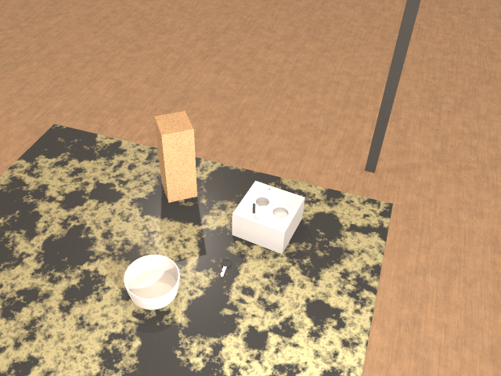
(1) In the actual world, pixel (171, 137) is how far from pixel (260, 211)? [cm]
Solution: 24.7 cm.
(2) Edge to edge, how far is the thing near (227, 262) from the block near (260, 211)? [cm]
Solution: 6.7 cm.
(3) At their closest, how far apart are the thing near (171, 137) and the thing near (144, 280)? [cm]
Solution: 19.5 cm.
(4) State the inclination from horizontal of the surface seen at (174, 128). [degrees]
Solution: 2 degrees.
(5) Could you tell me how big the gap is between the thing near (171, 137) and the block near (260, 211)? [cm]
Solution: 13.0 cm.
